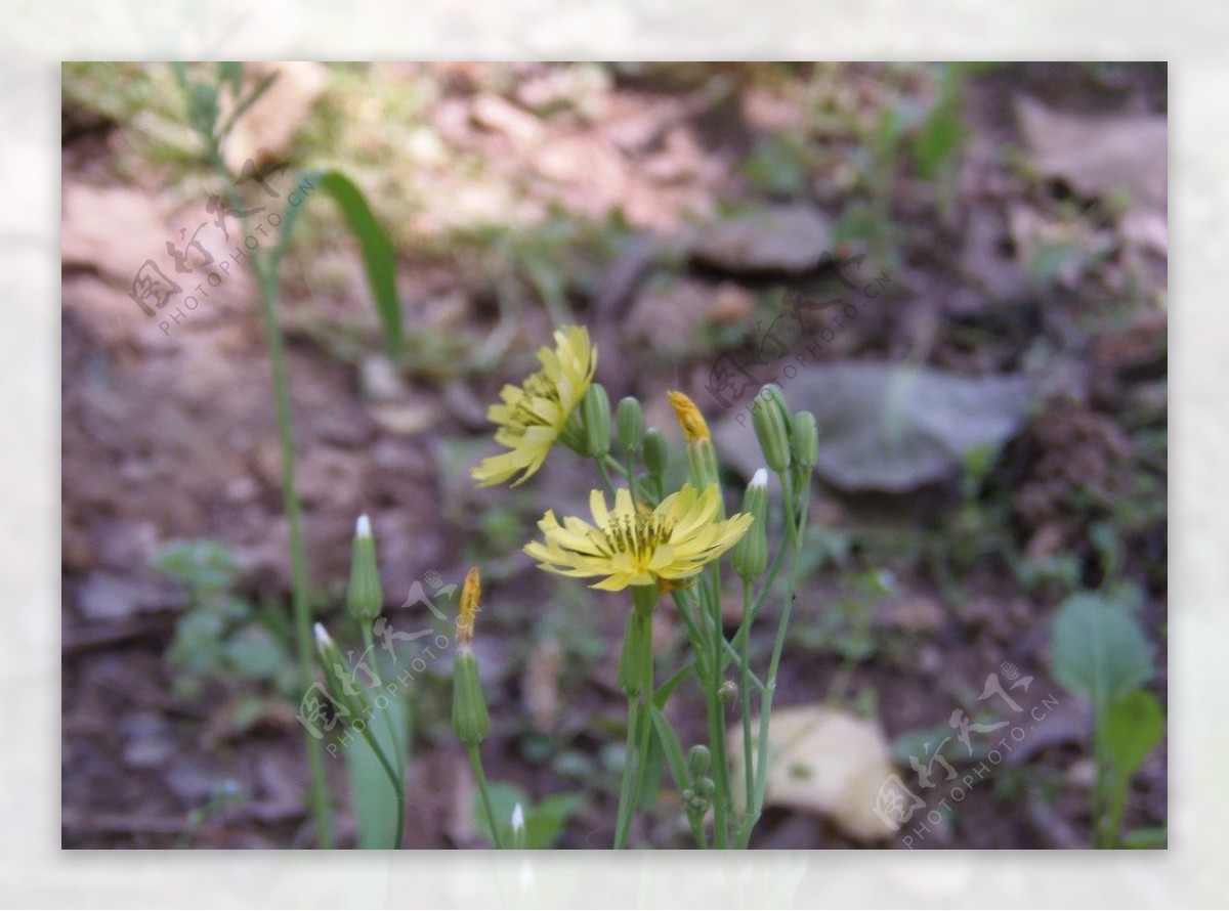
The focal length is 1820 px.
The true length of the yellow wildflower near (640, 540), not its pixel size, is 2.4 centimeters.
